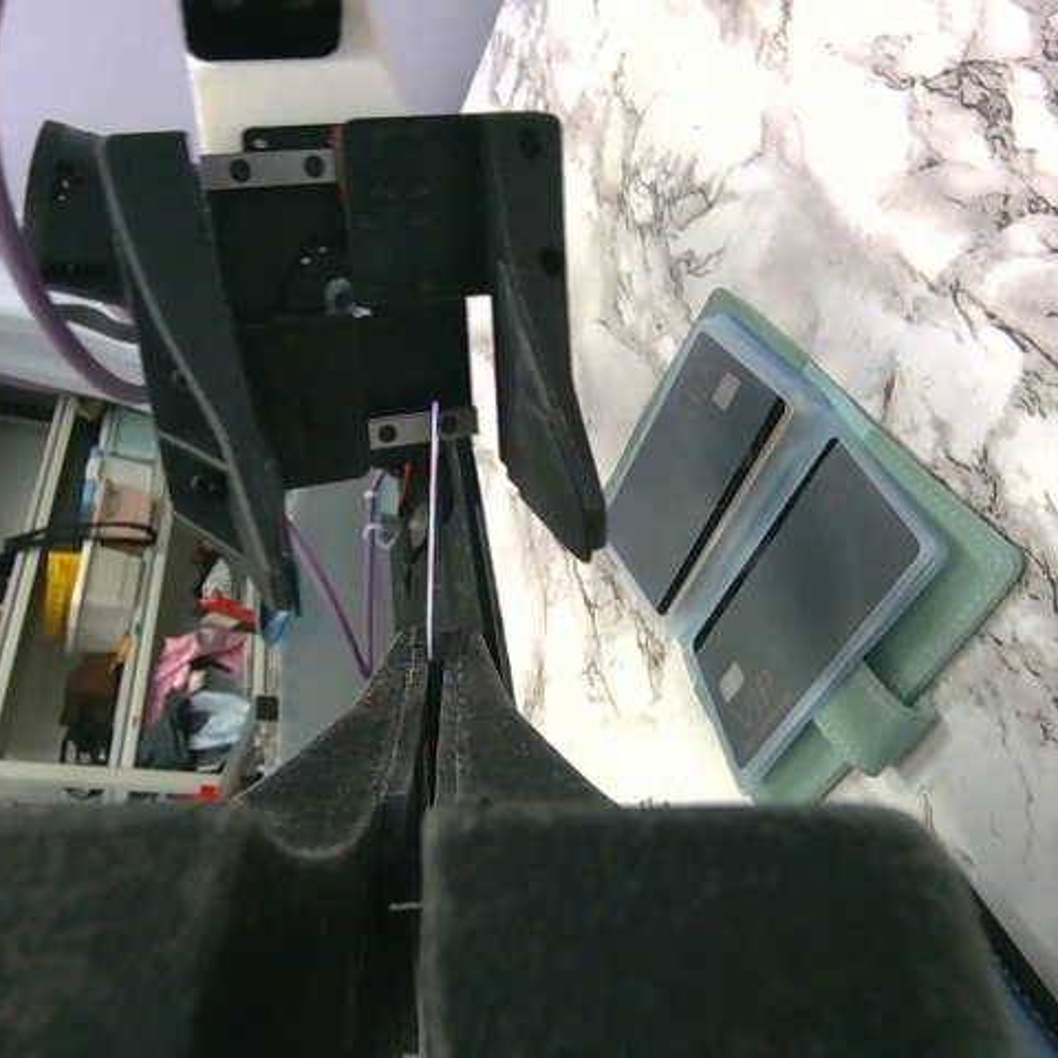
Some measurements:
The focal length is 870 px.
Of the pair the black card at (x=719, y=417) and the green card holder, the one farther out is the black card.
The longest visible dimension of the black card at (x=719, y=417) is 84 mm.
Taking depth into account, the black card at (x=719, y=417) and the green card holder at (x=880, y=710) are 111 mm apart.
